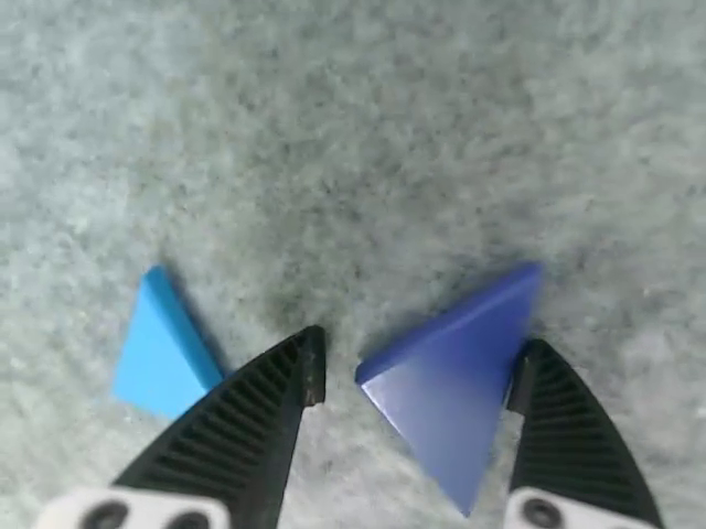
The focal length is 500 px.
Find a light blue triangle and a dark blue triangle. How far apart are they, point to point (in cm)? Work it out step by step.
Light blue triangle: at (160, 352), depth ≈ 11.2 cm
Dark blue triangle: at (452, 408), depth ≈ 11.2 cm
Difference in the image plane ≈ 6.6 cm
Depth difference = 11.2 - 11.2 = 0.0 cm
Distance = √(difference in the image plane² + depth difference²) = √(6.6² + 0.0²) = 6.6 cm
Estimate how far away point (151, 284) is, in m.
0.107
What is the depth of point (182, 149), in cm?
9.9
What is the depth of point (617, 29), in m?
0.085
